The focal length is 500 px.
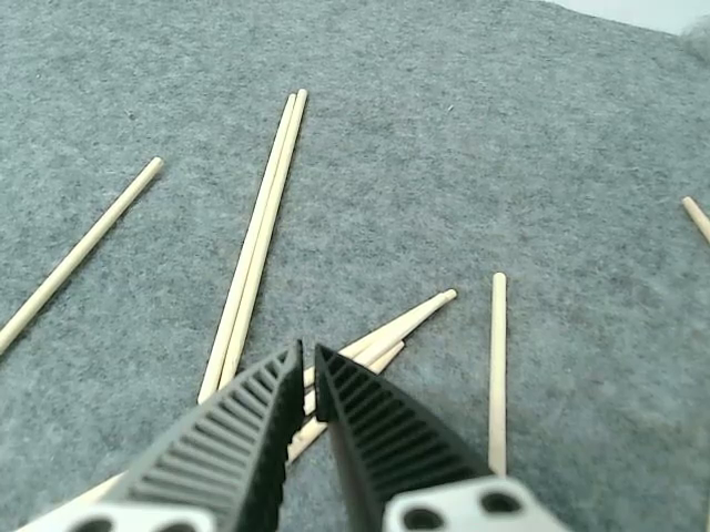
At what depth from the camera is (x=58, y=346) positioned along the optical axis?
0.653 ft

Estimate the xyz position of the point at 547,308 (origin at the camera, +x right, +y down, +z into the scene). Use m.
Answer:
(0.086, 0.020, 0.218)

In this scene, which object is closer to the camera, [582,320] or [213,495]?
[213,495]

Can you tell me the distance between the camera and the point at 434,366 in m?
0.200

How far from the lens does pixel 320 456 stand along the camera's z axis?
171 mm

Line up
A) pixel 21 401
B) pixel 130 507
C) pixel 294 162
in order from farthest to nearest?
pixel 294 162 → pixel 21 401 → pixel 130 507

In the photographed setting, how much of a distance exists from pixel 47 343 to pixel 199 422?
137 mm

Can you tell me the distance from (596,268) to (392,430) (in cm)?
17.5

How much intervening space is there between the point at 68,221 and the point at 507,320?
205 mm

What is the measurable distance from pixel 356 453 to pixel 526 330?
0.142m

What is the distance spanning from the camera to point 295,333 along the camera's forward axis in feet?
0.690

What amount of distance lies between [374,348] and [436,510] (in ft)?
0.412

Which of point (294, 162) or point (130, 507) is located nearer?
point (130, 507)

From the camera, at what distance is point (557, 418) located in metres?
0.190

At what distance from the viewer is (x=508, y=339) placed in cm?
20.8

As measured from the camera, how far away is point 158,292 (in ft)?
0.708

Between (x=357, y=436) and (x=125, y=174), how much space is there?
0.215 m

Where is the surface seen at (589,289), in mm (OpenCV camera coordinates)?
(107, 12, 224)

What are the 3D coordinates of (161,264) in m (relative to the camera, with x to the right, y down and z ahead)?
(-0.082, 0.001, 0.225)

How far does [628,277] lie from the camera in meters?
0.229

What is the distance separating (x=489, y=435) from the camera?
186 millimetres

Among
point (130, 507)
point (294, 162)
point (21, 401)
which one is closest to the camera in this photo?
point (130, 507)

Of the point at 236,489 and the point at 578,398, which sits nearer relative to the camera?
the point at 236,489
